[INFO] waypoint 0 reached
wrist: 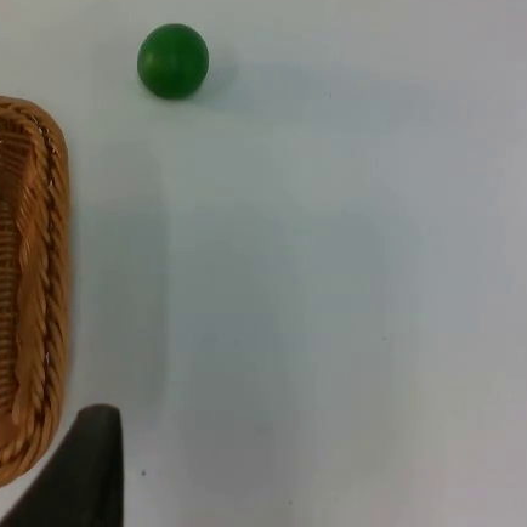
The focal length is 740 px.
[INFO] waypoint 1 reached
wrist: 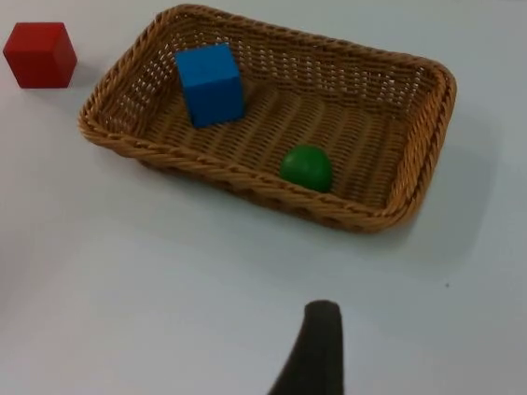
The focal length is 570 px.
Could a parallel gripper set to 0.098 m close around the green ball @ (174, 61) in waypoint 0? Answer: Yes
